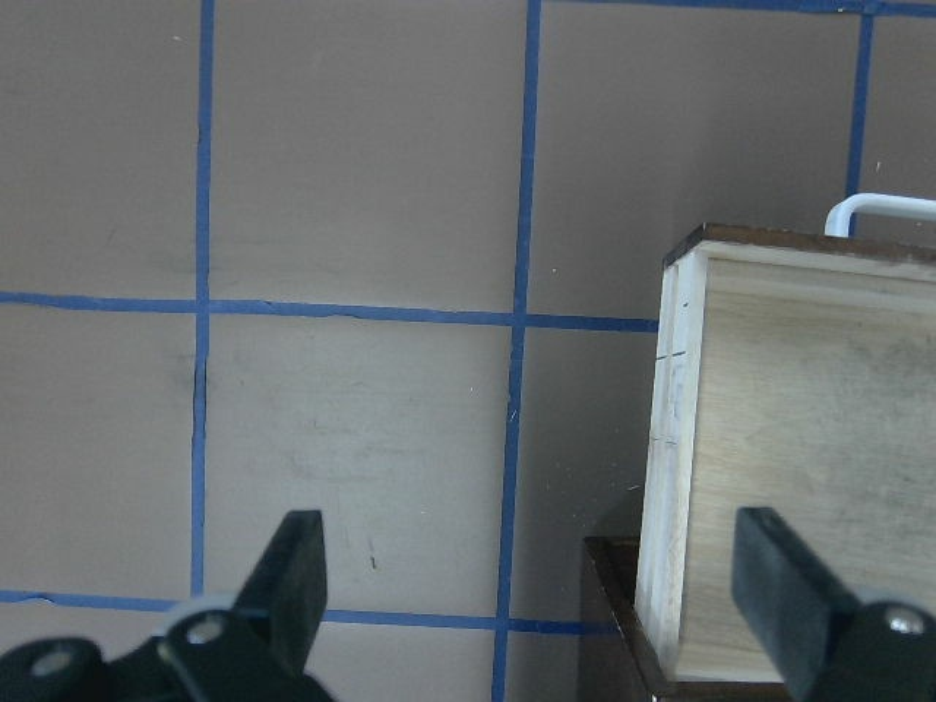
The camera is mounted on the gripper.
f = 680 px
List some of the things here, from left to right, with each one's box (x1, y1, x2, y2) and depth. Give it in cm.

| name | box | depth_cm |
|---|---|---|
| brown wooden cabinet | [578, 537, 790, 702] | 38.2 |
| wooden drawer | [635, 225, 936, 682] | 40.8 |

